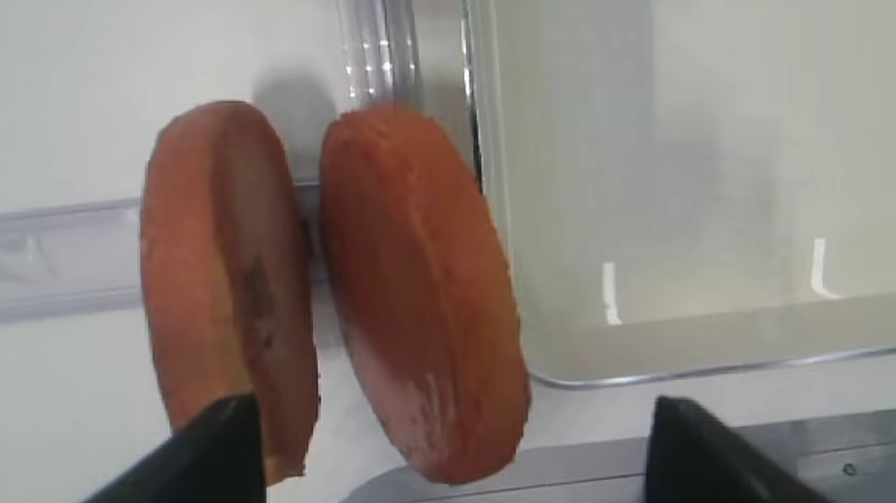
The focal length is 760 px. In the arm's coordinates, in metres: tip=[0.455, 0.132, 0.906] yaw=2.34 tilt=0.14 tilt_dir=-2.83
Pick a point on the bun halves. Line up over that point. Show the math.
Bun halves: at (419, 295)
Where the gripper would land: (443, 345)
Error right in the image ≈ -0.004 m
Error up in the image ≈ 0.008 m
Image right, in the arm's axes = (cos(yaw), sin(yaw)) = (cos(2.34), sin(2.34)) = (-0.696, 0.718)
Image up, in the arm's axes = (-sin(yaw), cos(yaw)) = (-0.718, -0.696)
Move = error right × image right + error up × image up = -0.004 × (-0.696, 0.718) + 0.008 × (-0.718, -0.696) = (-0.003, -0.008) m
New position = tip + move = (0.455, 0.132) + (-0.003, -0.008) = (0.452, 0.124) m
Distance to move = √((-0.003)² + (-0.008)²) = 0.009 m
Lined up before the move (within 0.02 m)? 0.009 < 0.02, so yes
